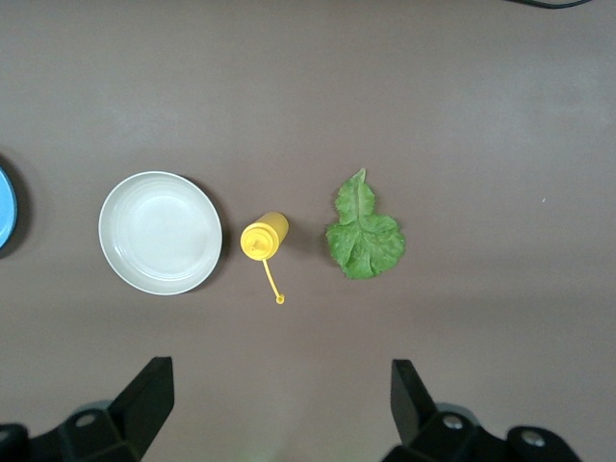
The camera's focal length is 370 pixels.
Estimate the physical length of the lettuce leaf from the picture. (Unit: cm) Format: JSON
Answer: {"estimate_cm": 14}
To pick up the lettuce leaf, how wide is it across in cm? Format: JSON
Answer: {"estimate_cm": 10}
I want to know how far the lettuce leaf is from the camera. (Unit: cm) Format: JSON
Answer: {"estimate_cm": 57}
